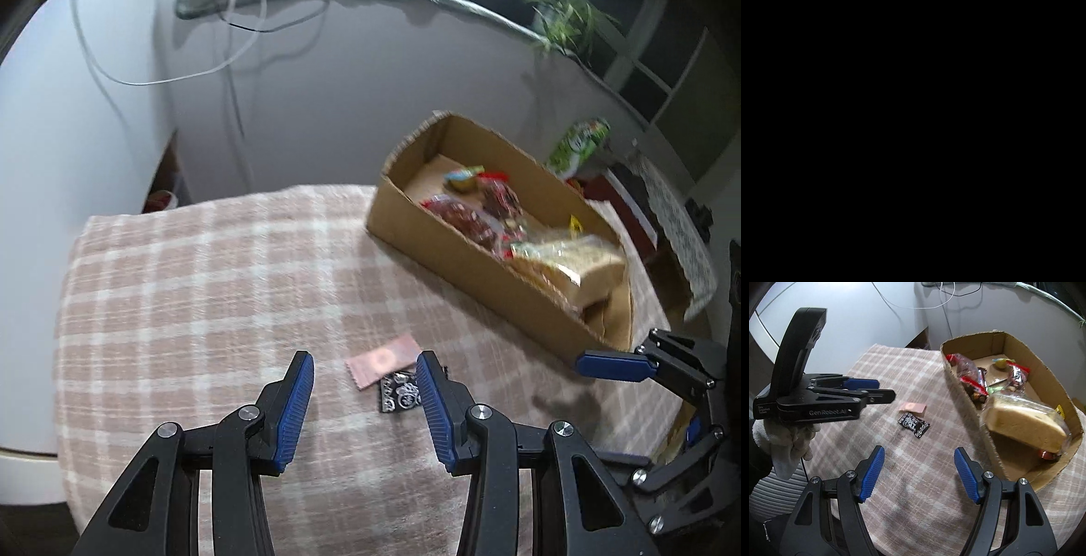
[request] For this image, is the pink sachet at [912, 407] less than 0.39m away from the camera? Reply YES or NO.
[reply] YES
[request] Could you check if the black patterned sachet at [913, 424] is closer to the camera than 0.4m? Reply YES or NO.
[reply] YES
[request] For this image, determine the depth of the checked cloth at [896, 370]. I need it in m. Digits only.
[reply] 0.29
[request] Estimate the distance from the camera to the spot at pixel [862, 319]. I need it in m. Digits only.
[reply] 0.32
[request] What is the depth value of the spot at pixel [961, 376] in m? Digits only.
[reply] 0.16
